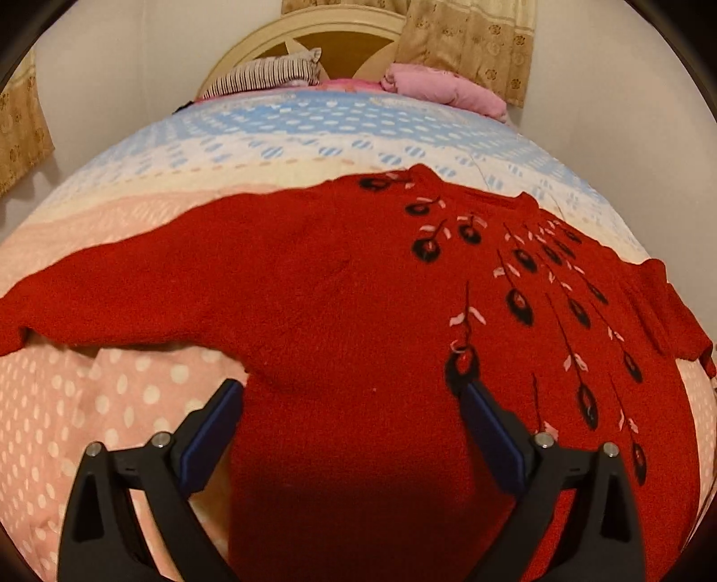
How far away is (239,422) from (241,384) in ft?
0.053

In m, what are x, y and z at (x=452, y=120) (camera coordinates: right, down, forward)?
(0.294, -0.533, 0.622)

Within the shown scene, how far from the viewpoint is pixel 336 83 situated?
1050mm

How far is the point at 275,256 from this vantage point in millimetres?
168

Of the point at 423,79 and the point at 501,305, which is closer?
the point at 501,305

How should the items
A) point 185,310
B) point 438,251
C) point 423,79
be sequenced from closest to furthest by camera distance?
point 185,310, point 438,251, point 423,79

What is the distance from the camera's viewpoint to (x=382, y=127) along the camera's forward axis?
1.443 feet

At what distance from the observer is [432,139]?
42.4 centimetres

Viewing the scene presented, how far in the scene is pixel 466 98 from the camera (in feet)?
2.783

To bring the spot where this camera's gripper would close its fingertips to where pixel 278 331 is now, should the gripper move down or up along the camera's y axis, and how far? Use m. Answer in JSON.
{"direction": "up", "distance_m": 0.022}

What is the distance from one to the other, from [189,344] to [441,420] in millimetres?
125

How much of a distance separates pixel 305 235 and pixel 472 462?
16.6 centimetres

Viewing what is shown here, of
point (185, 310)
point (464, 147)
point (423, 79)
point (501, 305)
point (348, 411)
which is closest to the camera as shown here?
point (348, 411)

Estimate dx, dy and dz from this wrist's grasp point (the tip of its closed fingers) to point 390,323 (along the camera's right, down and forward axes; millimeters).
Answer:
(20, -26, 8)

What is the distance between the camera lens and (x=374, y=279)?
159 mm

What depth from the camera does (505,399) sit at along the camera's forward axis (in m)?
0.110

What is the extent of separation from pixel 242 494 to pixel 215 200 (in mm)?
227

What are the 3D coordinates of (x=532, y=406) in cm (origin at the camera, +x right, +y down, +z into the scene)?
(9.0, 5.0, 10.7)

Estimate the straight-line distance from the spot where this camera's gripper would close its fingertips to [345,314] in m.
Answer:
0.031

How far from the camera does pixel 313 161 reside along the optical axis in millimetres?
287

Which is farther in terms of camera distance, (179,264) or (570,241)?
(570,241)

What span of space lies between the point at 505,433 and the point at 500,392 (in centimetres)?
4.8

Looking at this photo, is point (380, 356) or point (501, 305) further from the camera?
point (501, 305)

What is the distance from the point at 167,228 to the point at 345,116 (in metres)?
0.479

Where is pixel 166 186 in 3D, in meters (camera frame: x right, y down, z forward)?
(-0.224, -0.144, 0.256)

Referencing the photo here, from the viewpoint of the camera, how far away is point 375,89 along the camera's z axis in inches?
39.69

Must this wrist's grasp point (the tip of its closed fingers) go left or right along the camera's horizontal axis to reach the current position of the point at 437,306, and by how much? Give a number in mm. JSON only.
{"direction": "right", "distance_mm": 48}
